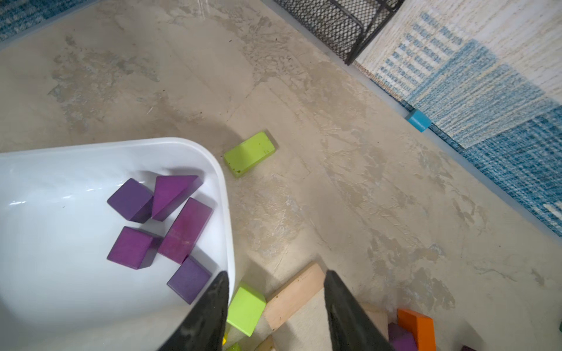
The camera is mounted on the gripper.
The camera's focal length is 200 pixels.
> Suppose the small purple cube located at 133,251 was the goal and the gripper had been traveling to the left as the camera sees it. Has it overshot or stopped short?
stopped short
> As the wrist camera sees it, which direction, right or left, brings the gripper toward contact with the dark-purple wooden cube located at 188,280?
left
